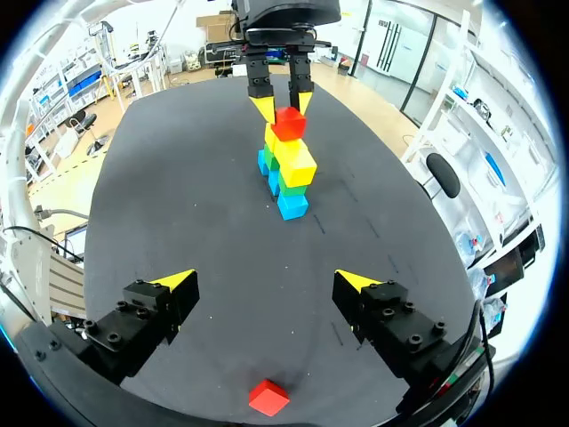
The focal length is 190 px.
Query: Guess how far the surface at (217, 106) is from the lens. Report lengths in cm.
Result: around 41.5 cm
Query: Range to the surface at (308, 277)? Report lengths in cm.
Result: around 21.5 cm
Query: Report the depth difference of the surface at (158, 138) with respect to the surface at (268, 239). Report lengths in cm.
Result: around 9.6 cm
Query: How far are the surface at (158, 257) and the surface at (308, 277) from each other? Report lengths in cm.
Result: around 19.3 cm
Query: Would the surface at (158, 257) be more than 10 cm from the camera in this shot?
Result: yep
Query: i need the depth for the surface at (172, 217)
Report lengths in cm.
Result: around 24.1 cm
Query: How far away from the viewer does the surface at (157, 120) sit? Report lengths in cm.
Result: around 37.4 cm
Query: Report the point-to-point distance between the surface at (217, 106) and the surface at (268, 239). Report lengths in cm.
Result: around 37.3 cm
